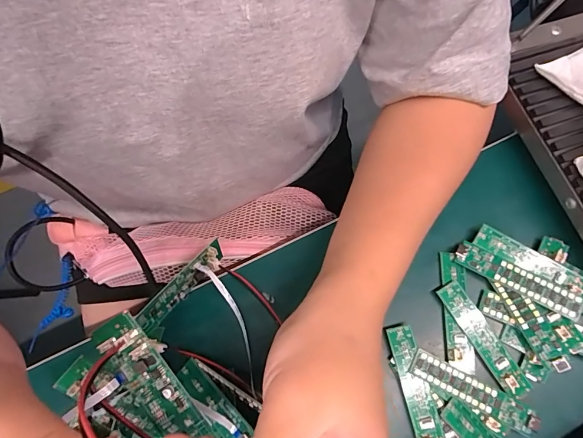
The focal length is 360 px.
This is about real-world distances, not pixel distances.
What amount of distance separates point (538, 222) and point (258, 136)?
0.709 ft

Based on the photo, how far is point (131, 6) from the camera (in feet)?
0.60

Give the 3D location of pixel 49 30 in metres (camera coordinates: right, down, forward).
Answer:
(-0.116, -0.090, 0.180)

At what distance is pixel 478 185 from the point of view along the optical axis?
0.923ft

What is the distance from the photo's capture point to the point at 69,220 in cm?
37.8

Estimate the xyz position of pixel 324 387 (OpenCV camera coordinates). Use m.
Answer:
(0.013, 0.064, 0.138)

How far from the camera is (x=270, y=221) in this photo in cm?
34.3

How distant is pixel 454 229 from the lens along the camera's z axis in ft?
0.91

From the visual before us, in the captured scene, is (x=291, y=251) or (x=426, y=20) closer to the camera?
(x=426, y=20)

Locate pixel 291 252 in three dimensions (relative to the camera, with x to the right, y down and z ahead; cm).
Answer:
(0.0, 2.5, 27.5)

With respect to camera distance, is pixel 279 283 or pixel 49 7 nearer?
pixel 49 7

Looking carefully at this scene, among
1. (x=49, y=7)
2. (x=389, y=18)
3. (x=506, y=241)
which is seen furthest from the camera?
(x=506, y=241)

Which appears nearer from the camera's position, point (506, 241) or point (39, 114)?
point (39, 114)

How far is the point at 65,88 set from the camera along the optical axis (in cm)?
19.7

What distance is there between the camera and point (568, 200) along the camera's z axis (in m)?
0.25

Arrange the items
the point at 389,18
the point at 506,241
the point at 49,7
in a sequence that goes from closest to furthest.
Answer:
the point at 49,7 < the point at 389,18 < the point at 506,241

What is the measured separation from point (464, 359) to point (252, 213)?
8.35 inches

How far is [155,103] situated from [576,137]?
0.28 metres

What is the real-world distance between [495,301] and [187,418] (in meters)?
0.21

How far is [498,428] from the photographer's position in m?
0.23

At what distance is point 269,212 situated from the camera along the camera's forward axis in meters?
0.35

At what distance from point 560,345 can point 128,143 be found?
12.03 inches

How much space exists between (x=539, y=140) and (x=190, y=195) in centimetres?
26.5
